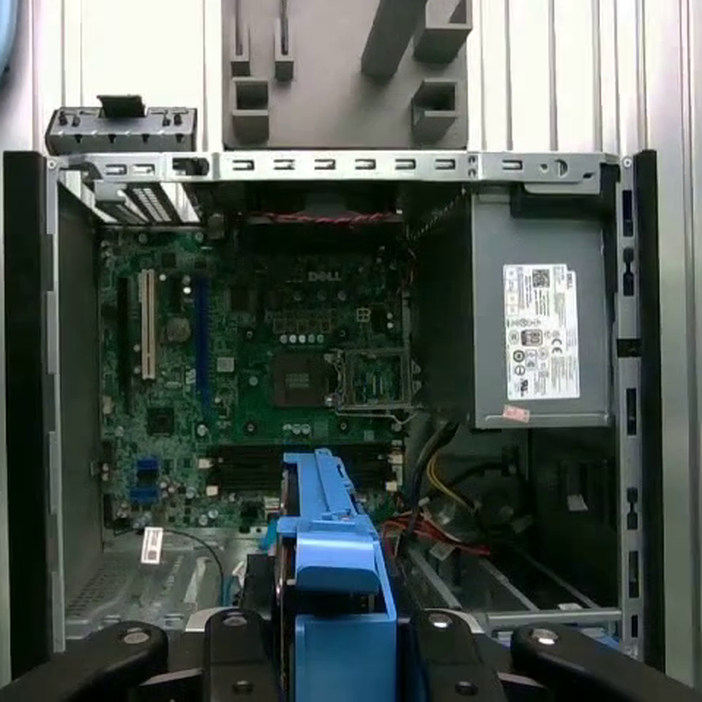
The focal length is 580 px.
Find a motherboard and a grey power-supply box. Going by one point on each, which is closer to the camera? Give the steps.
Motherboard: at (247, 354), depth ≈ 46.5 cm
Grey power-supply box: at (519, 322), depth ≈ 33.0 cm
Comparison: 33.0 < 46.5
Closer: grey power-supply box
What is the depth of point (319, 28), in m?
0.48
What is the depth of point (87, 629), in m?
0.33
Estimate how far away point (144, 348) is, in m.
0.45
